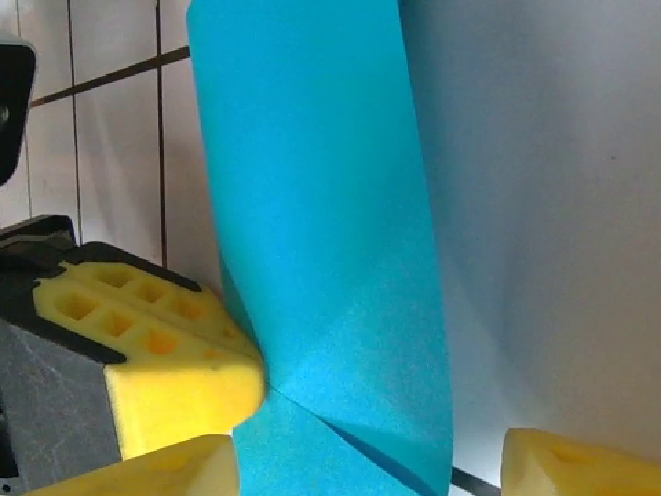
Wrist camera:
measured depth of point (537, 357): 0.094 metres
straight-line distance point (431, 259) to point (484, 434): 0.037 metres
depth at point (484, 434): 0.103 metres
farther from lens, point (211, 221) or point (416, 33): point (211, 221)
closest to lens, point (431, 259) or point (294, 389): point (431, 259)
point (17, 243) camera depth: 0.172 metres
point (294, 389) ↔ point (537, 357) distance: 0.064 metres
